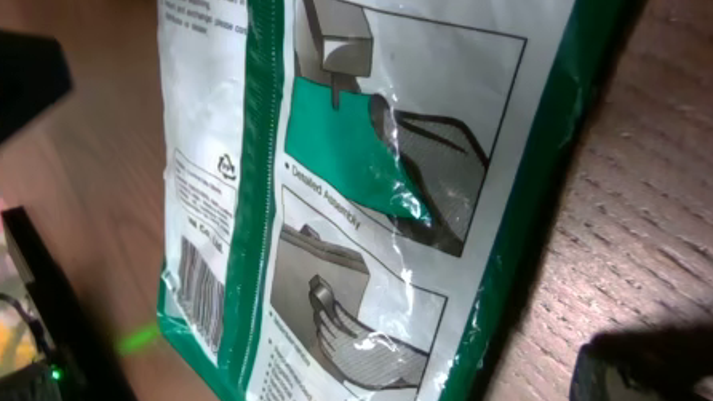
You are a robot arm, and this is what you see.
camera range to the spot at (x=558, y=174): 9.1 cm
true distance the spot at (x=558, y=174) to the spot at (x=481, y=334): 3.4 cm
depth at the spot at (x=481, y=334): 10.3 cm
